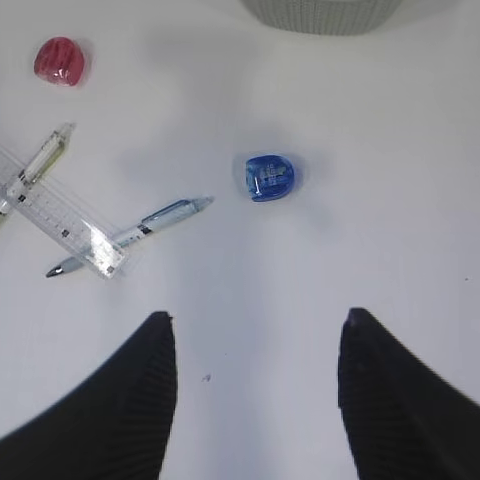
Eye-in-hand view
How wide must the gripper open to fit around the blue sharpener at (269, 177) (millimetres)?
41 mm
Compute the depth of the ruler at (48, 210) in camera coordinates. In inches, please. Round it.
17 in
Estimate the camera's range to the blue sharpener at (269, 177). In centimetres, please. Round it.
40 cm
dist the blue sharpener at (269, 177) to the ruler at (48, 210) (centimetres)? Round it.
19 cm
